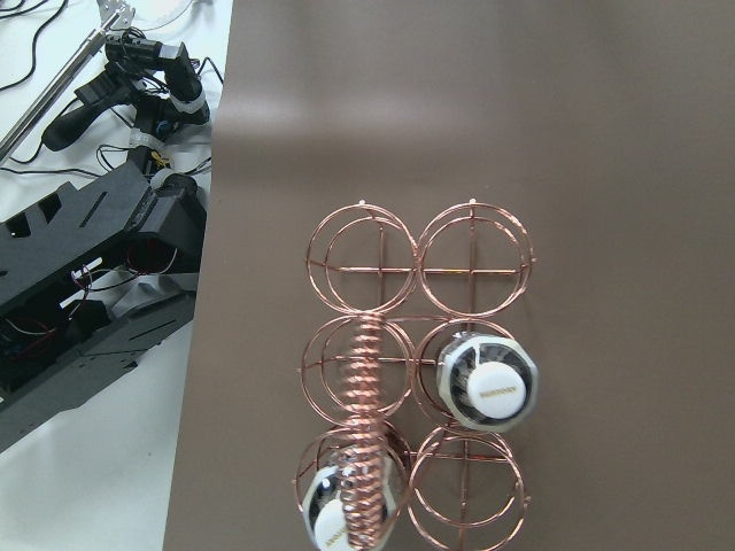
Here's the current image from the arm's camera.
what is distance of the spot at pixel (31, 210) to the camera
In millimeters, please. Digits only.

586

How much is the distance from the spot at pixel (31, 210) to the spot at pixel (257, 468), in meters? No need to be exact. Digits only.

0.38

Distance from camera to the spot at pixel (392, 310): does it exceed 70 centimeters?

no

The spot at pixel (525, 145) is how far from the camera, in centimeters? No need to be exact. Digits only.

51

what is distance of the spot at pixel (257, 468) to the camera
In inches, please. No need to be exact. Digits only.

21

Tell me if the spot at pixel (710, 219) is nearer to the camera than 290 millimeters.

no

